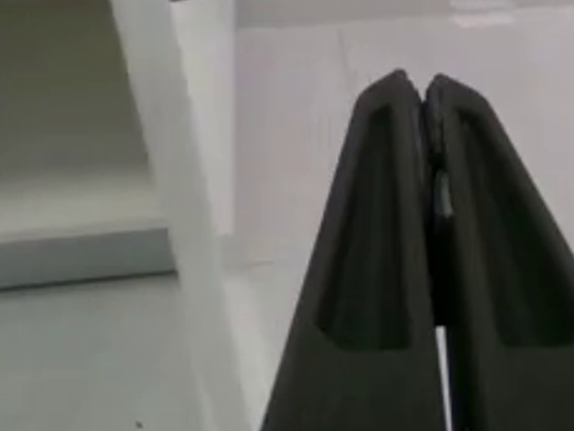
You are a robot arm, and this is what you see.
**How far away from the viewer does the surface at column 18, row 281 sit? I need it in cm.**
95.9

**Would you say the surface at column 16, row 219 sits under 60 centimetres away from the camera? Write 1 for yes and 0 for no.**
0

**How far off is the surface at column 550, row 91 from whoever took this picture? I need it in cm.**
113.0

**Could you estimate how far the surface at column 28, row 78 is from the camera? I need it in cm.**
96.2

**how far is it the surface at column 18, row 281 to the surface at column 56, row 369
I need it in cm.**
12.9

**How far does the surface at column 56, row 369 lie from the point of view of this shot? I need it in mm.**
884

